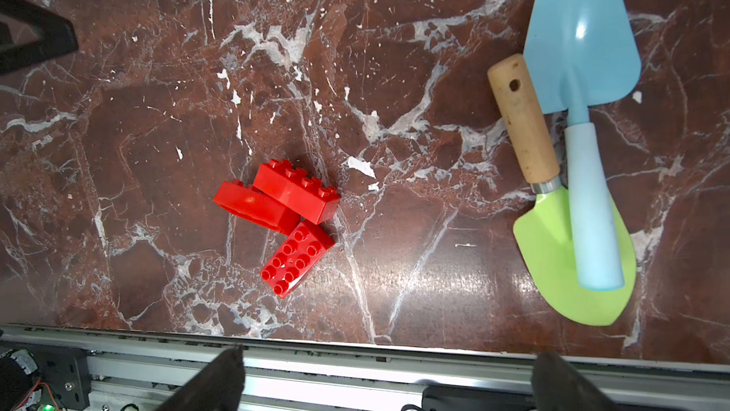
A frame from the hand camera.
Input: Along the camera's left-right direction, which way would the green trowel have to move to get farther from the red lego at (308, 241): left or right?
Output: right
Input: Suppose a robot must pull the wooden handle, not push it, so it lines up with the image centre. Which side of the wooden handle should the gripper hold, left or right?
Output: left
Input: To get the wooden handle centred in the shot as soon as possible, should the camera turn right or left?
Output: right
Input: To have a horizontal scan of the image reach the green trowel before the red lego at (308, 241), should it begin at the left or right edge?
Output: right
